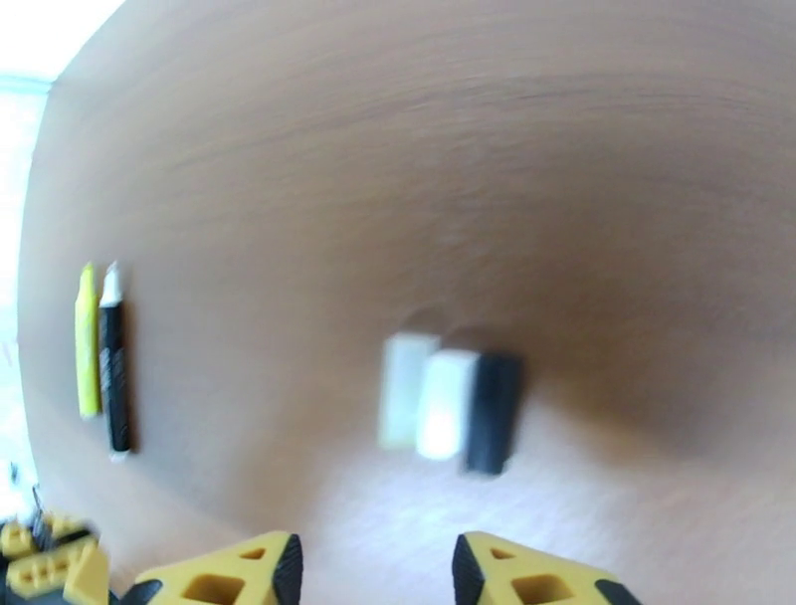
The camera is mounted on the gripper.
Q1. Would a leftward sideways sweep of the gripper, in the camera's view, be the direction that could clip the yellow pen at (87, 360)?
A1. Yes

Q2. Because of the yellow pen at (87, 360), which side of the frame is the safe lane, left or right?
A2. Right

